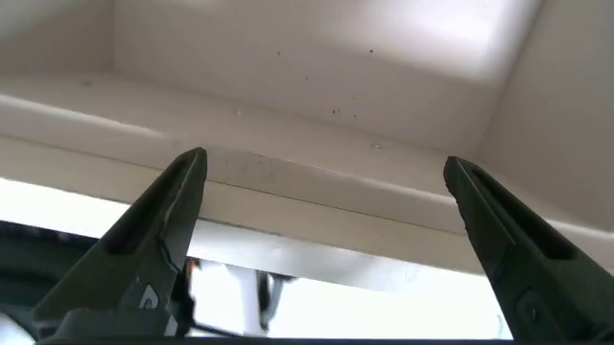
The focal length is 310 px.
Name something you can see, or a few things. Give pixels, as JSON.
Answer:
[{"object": "open drawer", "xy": [318, 205]}]

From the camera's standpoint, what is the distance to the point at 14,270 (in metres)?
0.470
